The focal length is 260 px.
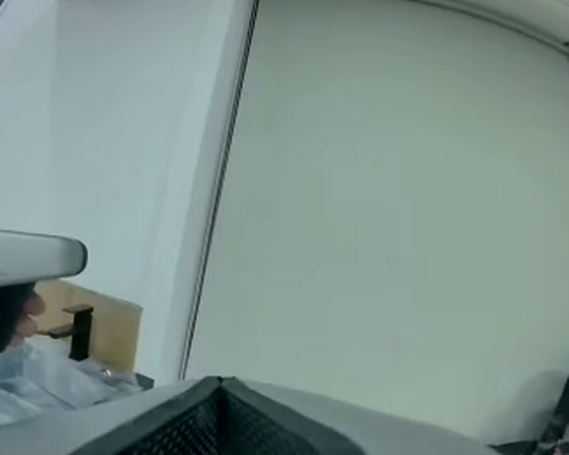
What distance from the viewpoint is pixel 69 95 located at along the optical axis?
85.8 cm

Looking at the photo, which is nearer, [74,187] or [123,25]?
[74,187]

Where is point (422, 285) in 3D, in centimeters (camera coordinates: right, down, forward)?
(48.3, 19.2, 89.1)

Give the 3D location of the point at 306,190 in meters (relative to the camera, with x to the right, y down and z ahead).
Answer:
(0.077, -0.128, 0.933)

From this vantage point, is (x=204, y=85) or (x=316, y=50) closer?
(x=204, y=85)

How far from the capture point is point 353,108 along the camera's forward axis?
98.7 centimetres

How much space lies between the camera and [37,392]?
462mm

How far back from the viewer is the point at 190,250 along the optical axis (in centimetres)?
78.7

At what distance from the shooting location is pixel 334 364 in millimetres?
843

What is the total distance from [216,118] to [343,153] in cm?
46.3

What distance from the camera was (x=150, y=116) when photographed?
2.701 feet

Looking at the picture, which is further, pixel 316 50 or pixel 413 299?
pixel 316 50

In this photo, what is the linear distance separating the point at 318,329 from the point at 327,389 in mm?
216

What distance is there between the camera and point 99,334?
0.66 m

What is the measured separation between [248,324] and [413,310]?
1.871 feet

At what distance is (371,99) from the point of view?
99.4 centimetres

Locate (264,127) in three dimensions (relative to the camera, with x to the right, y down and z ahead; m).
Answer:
(-0.067, -0.377, 0.971)

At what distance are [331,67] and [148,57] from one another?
0.74 metres

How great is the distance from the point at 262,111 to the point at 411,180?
0.60 meters

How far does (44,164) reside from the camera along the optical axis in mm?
798

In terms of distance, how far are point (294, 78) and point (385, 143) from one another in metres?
0.43
